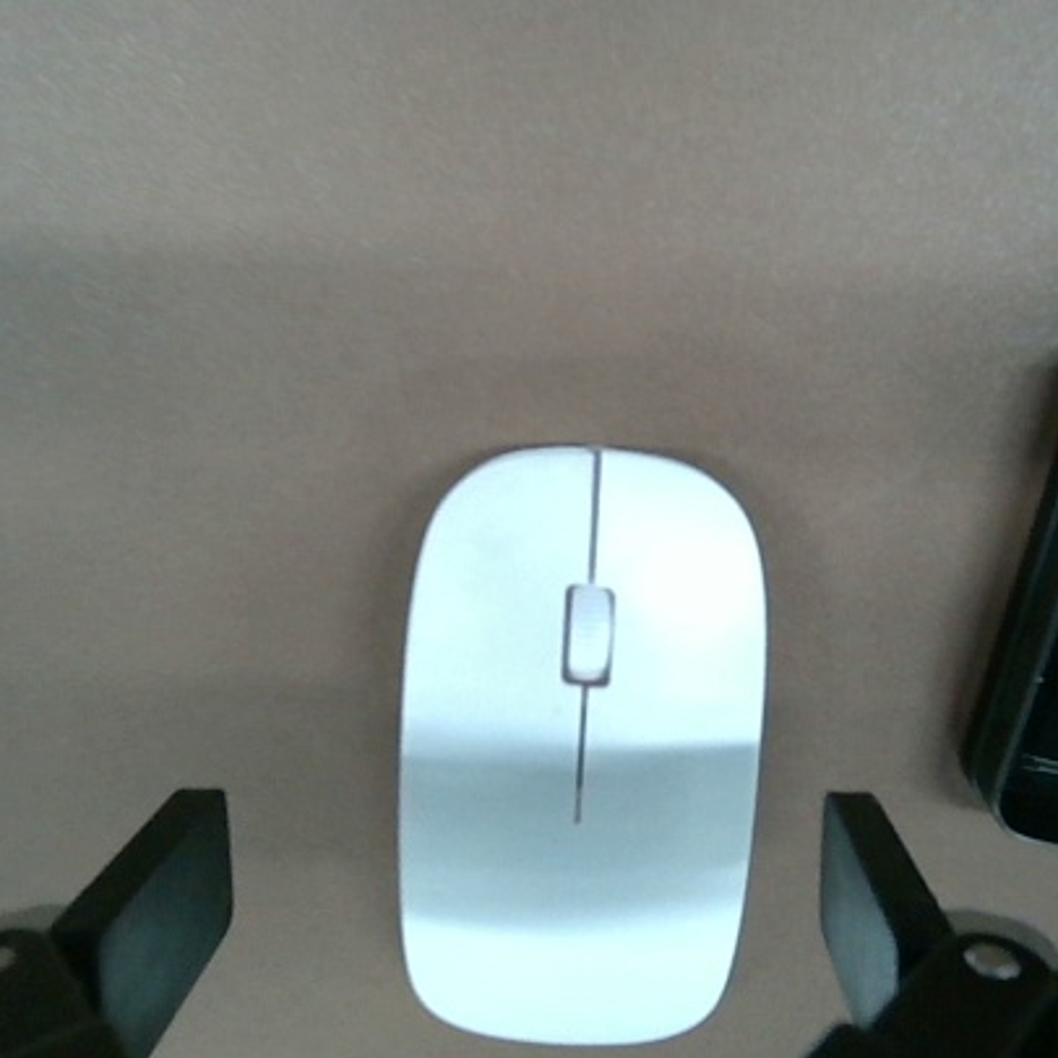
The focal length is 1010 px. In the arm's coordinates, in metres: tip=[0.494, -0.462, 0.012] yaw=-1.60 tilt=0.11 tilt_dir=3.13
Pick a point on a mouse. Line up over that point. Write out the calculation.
Mouse: at (585, 668)
Spot straight below the gripper: (526, 851)
Gap right in the picture ≈ 0.011 m
Gap up in the picture ≈ 0.033 m
Picture right, in the arm's axes = (cos(yaw), sin(yaw)) = (cos(-1.60), sin(-1.60)) = (-0.029, -1.000)
Picture up, in the arm's axes = (-sin(yaw), cos(yaw)) = (1.000, -0.029)
Move = gap right · picture right + gap up · picture up = 0.011 · (-0.029, -1.000) + 0.033 · (1.000, -0.029) = (0.033, -0.012) m
Target = tip + move = (0.494, -0.462) + (0.033, -0.012) = (0.527, -0.474) m
Length of the move = √(0.033² + (-0.012)²) = 0.035 m
Lined up before moving (within 0.02 m)? 0.035 ≥ 0.02, so no
